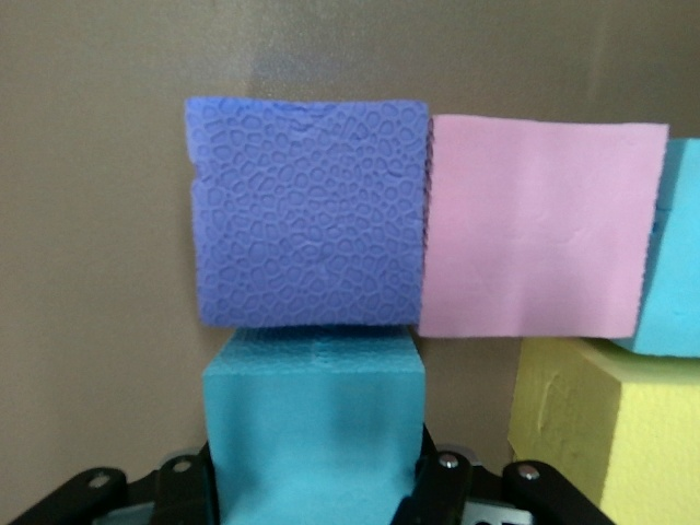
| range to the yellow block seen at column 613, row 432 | 5 inches. |
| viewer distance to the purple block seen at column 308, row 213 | 4 inches. |
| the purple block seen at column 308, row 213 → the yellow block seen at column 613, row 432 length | 4 inches. |
